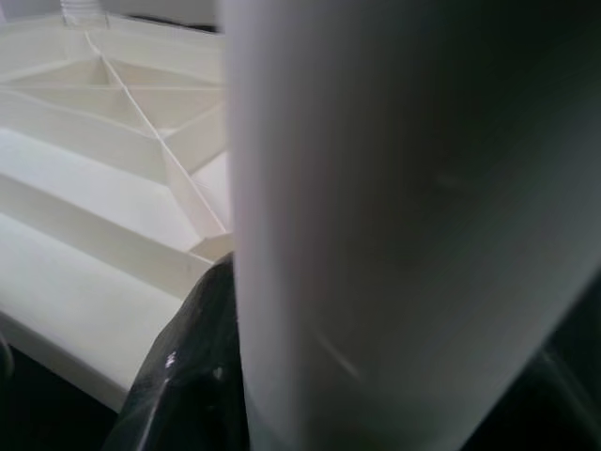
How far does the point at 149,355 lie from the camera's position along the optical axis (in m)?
0.06

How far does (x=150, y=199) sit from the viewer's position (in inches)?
8.85

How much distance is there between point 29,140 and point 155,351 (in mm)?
284

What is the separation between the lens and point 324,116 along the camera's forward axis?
54mm

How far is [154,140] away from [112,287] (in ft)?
0.40

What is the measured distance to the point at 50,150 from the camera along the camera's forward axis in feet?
0.87

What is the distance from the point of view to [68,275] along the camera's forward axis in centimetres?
17.1

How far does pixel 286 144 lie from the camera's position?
59 millimetres

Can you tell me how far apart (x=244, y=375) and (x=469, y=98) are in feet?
0.17

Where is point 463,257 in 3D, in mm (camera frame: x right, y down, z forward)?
(24, 5, 55)

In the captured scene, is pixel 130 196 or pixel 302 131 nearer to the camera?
pixel 302 131

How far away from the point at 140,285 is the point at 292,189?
13.4 cm

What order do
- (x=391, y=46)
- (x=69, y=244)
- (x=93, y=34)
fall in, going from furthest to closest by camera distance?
(x=93, y=34) > (x=69, y=244) > (x=391, y=46)

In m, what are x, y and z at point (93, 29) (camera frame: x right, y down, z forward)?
(-0.241, -0.224, 0.441)

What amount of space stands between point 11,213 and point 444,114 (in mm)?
227

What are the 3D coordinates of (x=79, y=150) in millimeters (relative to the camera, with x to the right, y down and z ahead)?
(-161, -51, 275)

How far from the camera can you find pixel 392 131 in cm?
5.0

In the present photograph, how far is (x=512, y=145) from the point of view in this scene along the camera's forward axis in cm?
5.1

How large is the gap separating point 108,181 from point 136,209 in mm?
42

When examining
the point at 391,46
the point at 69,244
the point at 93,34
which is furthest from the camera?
the point at 93,34

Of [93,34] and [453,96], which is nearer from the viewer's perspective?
[453,96]

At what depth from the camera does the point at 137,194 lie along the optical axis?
0.23 metres
